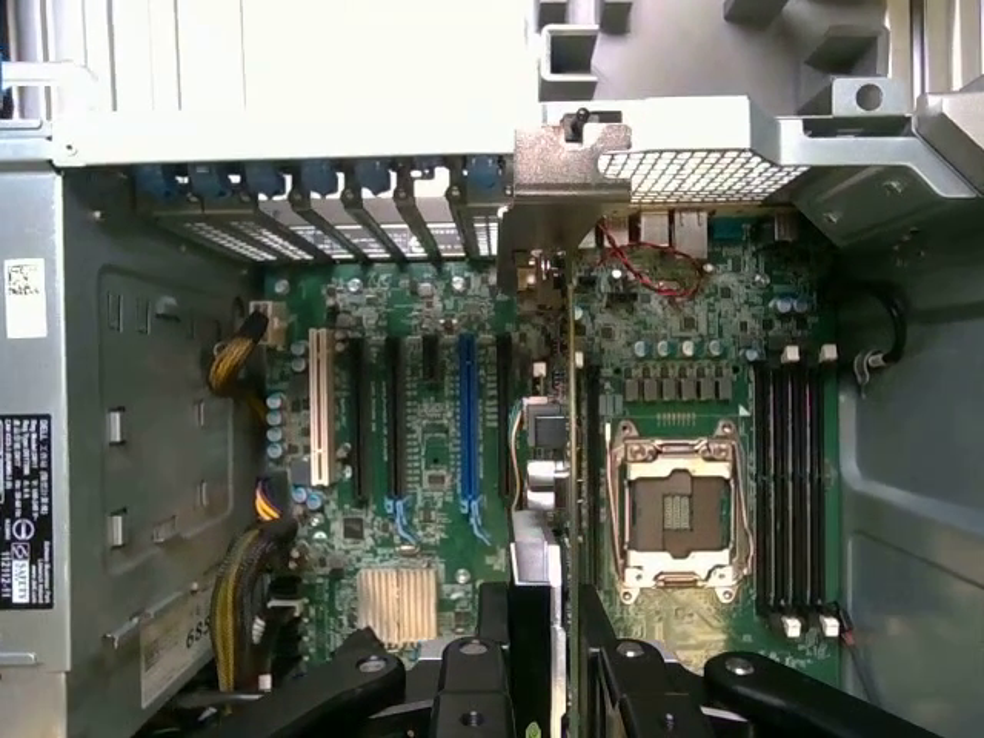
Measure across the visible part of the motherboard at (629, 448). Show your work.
True size ~ 31.9 cm
Edges: (265, 448), (835, 448)
Size in the image = 835 - 265 = 570 px
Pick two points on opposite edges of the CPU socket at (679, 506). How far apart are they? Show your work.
True size ~ 8.1 cm
Edges: (679, 440), (679, 586)
Size in the image = 586 - 440 = 146 px
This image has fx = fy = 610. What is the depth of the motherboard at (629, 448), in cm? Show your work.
Distance from the camera = focal length * true size / size in the image = 610 * 31.9 / 570 = 34.1 cm
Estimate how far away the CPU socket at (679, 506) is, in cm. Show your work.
Distance from the camera = focal length * true size / size in the image = 610 * 8.1 / 146 = 33.8 cm
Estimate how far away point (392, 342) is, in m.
0.34
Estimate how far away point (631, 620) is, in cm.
33.9
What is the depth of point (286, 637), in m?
0.34
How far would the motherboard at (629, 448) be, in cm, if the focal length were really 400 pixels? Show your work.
Distance from the camera = focal length * true size / size in the image = 400 * 31.9 / 570 = 22.4 cm
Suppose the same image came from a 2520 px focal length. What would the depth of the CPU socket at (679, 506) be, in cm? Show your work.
Distance from the camera = focal length * true size / size in the image = 2520 * 8.1 / 146 = 139.8 cm
